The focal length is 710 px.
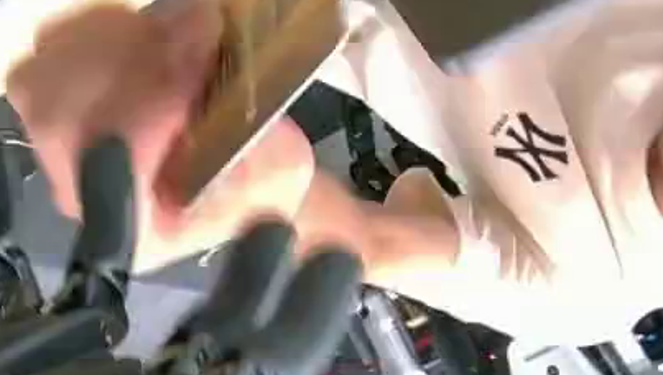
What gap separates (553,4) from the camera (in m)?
0.18

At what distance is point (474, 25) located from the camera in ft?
0.62

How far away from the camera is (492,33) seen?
0.607ft

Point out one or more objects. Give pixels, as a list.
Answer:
- brown card [267,22]

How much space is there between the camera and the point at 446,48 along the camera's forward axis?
0.19 metres
